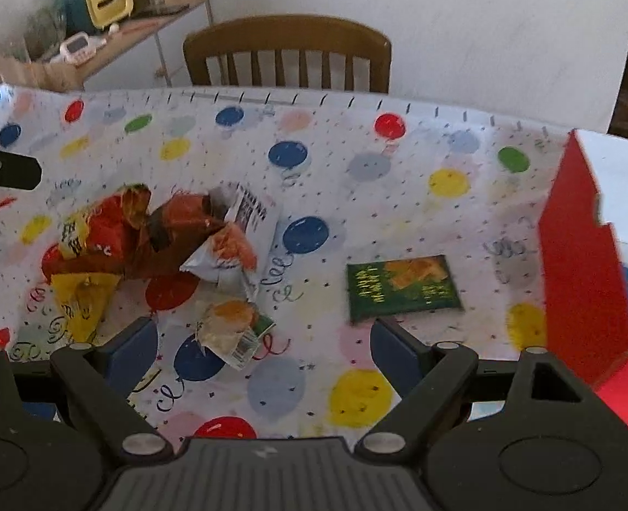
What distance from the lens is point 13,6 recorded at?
62.5 cm

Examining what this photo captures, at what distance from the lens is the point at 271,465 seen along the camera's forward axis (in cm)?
5.4

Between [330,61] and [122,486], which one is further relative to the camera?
[330,61]

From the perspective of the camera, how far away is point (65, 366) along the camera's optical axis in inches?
2.91

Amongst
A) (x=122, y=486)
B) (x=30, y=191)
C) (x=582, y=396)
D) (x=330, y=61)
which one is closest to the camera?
(x=122, y=486)

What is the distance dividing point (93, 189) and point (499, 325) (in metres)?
0.436

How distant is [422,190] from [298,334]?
0.638 feet

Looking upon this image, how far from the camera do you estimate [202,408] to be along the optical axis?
0.826ft

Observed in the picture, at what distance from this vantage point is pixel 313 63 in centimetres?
81.1

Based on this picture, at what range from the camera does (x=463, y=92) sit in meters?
1.090

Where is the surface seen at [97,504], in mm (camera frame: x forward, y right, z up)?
(41, -27, -33)

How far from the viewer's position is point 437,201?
378 mm

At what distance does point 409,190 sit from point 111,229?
0.274 m

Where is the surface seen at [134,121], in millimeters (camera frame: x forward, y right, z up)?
(527, -256, 192)

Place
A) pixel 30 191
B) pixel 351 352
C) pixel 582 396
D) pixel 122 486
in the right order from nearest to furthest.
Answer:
pixel 122 486
pixel 582 396
pixel 351 352
pixel 30 191

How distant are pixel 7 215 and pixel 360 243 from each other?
1.357ft

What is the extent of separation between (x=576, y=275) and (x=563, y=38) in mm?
1022

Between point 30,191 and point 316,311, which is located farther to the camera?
point 30,191

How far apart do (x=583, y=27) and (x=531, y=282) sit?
1.006 meters

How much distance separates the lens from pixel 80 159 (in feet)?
1.552

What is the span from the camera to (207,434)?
241 mm

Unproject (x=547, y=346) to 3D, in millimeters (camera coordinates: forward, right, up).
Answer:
(265, 175, -69)
